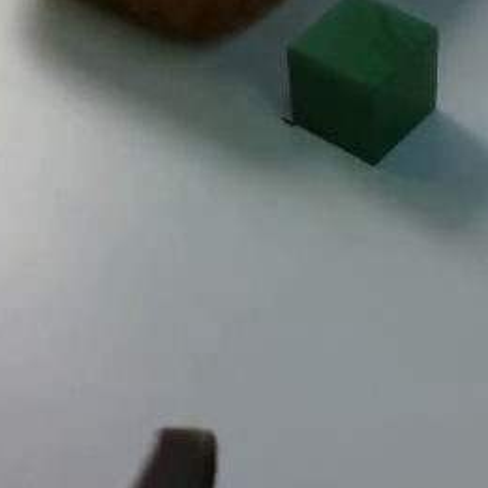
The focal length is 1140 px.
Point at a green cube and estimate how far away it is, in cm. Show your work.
Location: (365, 61)
Edge pixels: (328, 140), (398, 12)
Apparent size = sqrt((398 - 328)^2 + (140 - 12)^2) = 146 px
True size: about 6.7 cm
Distance from the camera = focal length * true size / apparent size = 1140 * 6.7 / 146 = 52.3 cm
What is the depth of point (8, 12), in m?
0.63
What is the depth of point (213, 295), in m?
0.49
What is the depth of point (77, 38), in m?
0.61
